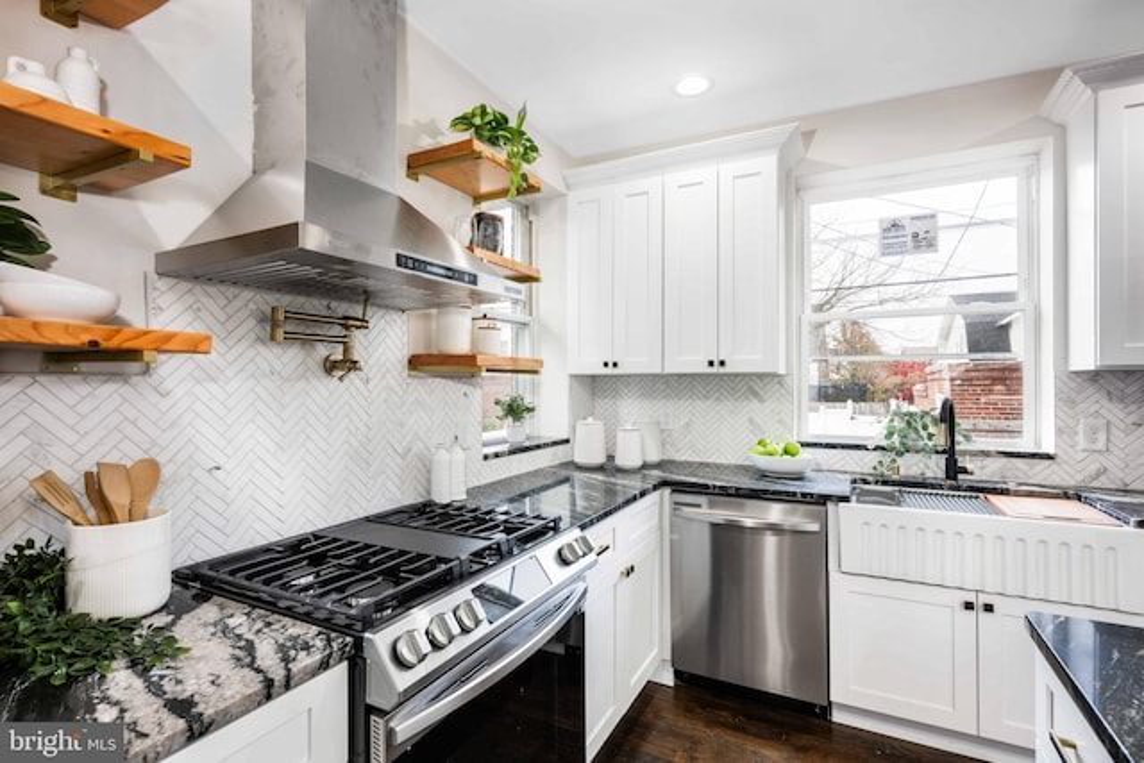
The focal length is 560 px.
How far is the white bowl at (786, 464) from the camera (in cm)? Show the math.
Edge pixels: (750, 464), (814, 465)
True span across the view ≈ 29.7 cm
Span in pixels = sqrt((814 - 750)^2 + (465 - 464)^2) = 64 px
Distance from the camera = focal length * true span / span in pixels = 560 * 29.7 / 64 = 259.9 cm
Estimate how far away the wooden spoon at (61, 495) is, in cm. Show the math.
Edge pixels: (36, 475), (91, 525)
True span across the view ≈ 13.7 cm
Span in pixels = sqrt((91 - 36)^2 + (525 - 475)^2) = 74 px
Distance from the camera = focal length * true span / span in pixels = 560 * 13.7 / 74 = 103.7 cm
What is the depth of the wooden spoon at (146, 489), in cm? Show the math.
Edge pixels: (143, 457), (146, 518)
True span across the view ≈ 12.3 cm
Span in pixels = sqrt((146 - 143)^2 + (518 - 457)^2) = 61 px
Distance from the camera = focal length * true span / span in pixels = 560 * 12.3 / 61 = 112.9 cm
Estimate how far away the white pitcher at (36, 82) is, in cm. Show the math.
Edge pixels: (3, 79), (69, 102)
True span across the view ≈ 12.5 cm
Span in pixels = sqrt((69 - 3)^2 + (102 - 79)^2) = 70 px
Distance from the camera = focal length * true span / span in pixels = 560 * 12.5 / 70 = 100.0 cm
